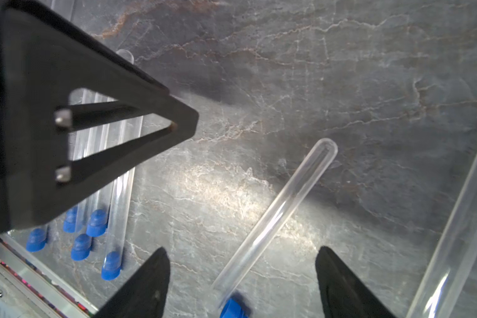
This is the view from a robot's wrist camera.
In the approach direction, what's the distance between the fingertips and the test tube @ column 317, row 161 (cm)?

~5.7 centimeters.

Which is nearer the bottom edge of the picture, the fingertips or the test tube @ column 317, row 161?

The fingertips.

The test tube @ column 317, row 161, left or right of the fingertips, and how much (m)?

0.050 meters to the right.

